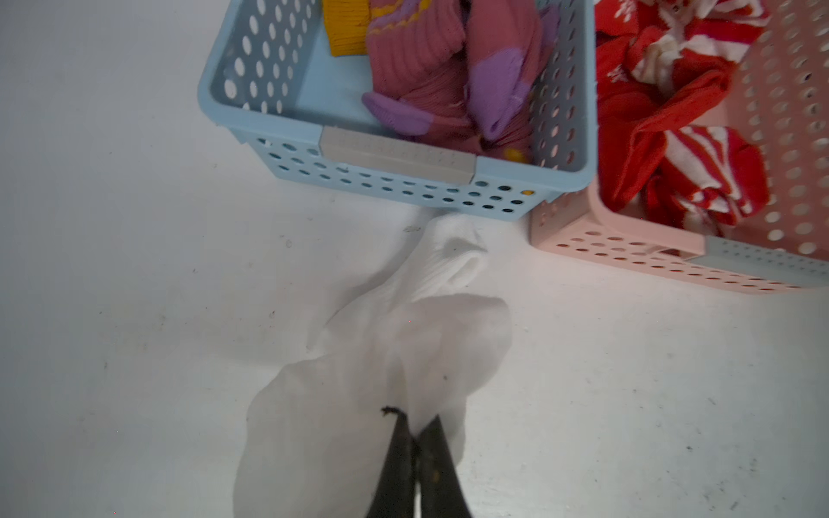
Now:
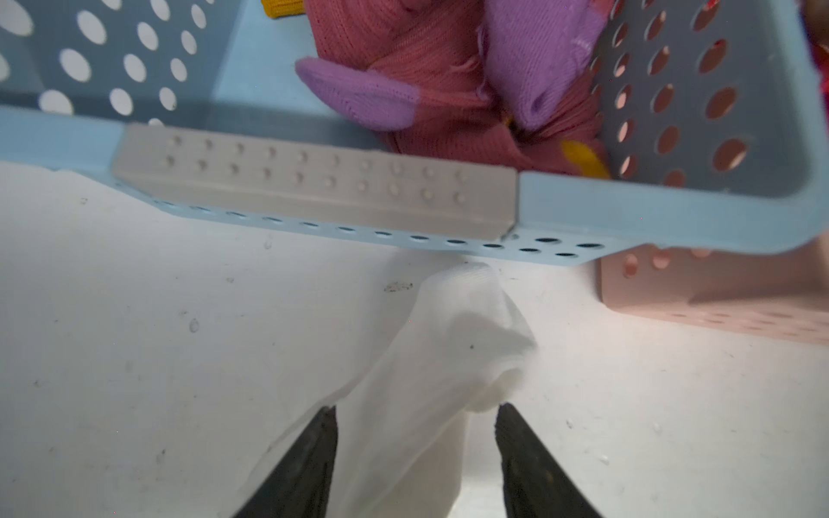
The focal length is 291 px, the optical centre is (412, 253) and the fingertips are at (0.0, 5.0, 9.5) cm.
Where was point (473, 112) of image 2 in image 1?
[460, 128]
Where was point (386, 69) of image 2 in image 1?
[412, 100]
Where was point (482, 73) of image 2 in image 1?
[466, 109]
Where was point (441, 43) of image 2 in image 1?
[444, 89]
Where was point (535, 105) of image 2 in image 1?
[492, 128]
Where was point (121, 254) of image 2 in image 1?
[243, 199]
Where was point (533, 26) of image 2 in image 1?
[491, 89]
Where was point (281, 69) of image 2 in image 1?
[339, 90]
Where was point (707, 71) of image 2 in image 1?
[569, 119]
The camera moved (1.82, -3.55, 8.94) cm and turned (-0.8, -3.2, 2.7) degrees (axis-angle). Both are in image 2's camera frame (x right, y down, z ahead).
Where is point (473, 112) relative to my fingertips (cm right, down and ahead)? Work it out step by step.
In image 1: (460, 128)
Lens distortion: small
Corrected for the turn = (460, 128) rotated by (0.8, 3.2, -2.7) degrees = (471, 119)
Shift in y = 119 - 112 = 7 px, too small to triangulate
Estimated depth ≈ 11.1 cm
Right of the camera ≈ 2.3 cm
Down from the camera ≈ -5.0 cm
From the fingertips = (right, down, depth) - fingertips = (2.3, -5.0, 11.1) - (0.0, 5.0, 9.5) = (2.3, -10.0, 1.6) cm
Is that point where the fingertips would close? no
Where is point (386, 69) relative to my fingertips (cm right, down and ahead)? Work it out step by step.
In image 1: (412, 100)
Lens distortion: small
Corrected for the turn = (412, 100) rotated by (0.8, 3.2, -2.7) degrees = (421, 94)
Shift in x = 421 - 386 = 35 px
Pixels from centre = 421 - 412 = 9 px
Depth = (focal length * move right - pixels from centre * move ahead) / shift = (291 * 1.82 - 9 * 8.94) / 35 = (529.62 - 80.46) / 35 = 449.16 / 35 = 12.8 cm
Right of the camera ≈ -1.1 cm
Down from the camera ≈ -7.5 cm
From the fingertips = (right, down, depth) - fingertips = (-1.1, -7.5, 12.8) - (0.0, 5.0, 9.5) = (-1.1, -12.5, 3.3) cm
Is that point where the fingertips would close? no
